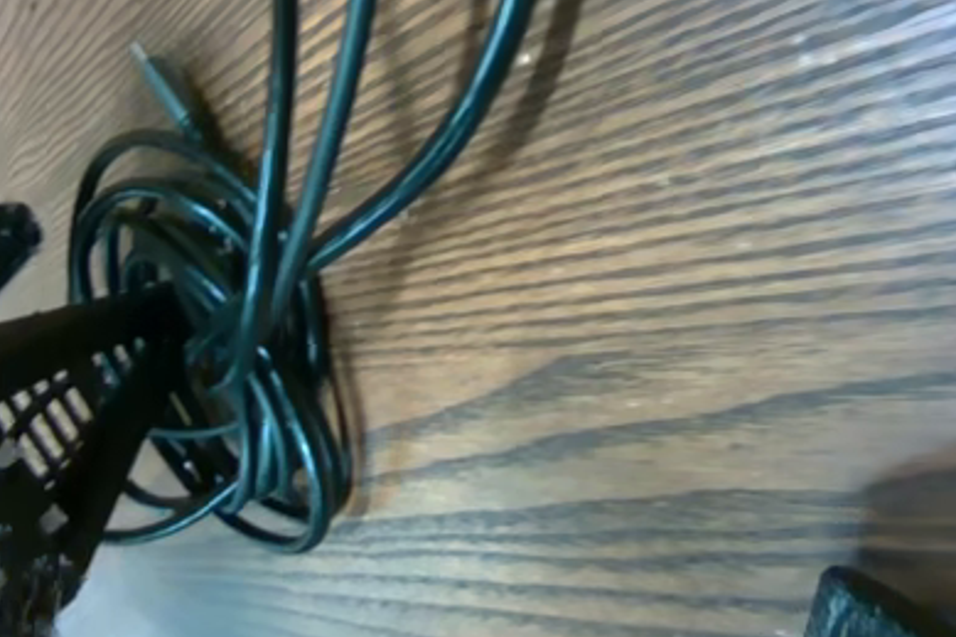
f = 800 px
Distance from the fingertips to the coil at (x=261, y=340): 8.8 centimetres.
